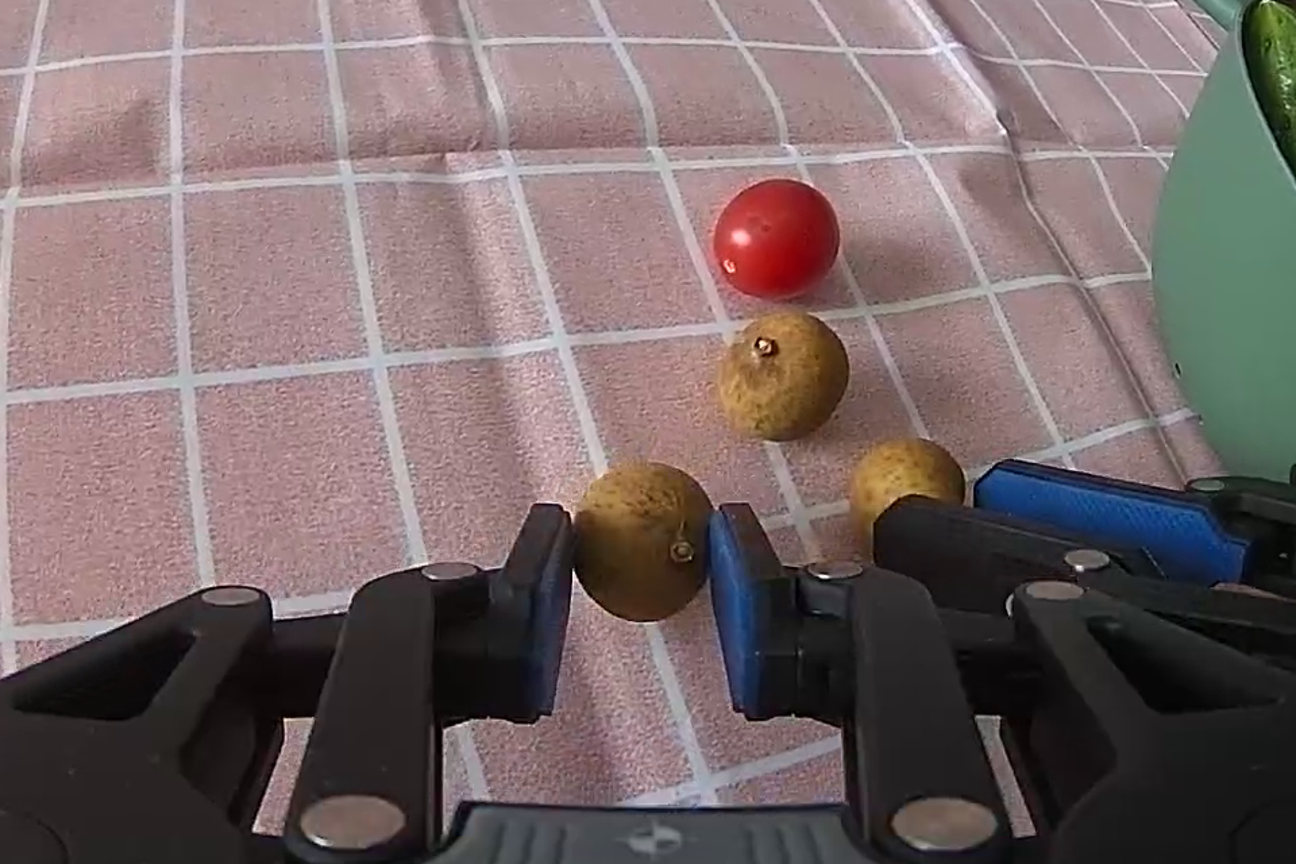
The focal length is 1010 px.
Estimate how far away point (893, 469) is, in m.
0.194
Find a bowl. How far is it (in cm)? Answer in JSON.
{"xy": [1295, 371], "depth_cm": 20.2}
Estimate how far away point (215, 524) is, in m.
0.168
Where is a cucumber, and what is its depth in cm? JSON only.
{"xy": [1288, 68], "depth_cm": 24.3}
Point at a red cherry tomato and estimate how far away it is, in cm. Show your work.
Location: (778, 238)
Edges: (712, 239), (839, 239)
Size in the image = 839 − 712 = 127 px
True size ≈ 3.0 cm
Distance = focal length × true size ÷ size in the image = 1010 × 3.0 ÷ 127 = 23.9 cm
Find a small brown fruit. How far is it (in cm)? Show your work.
Location: (643, 519)
Edges: (635, 621), (645, 464)
Size in the image = √((645 − 635)² + (621 − 464)²) = 157 px
True size ≈ 2.4 cm
Distance = focal length × true size ÷ size in the image = 1010 × 2.4 ÷ 157 = 15.4 cm
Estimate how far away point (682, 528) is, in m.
0.150
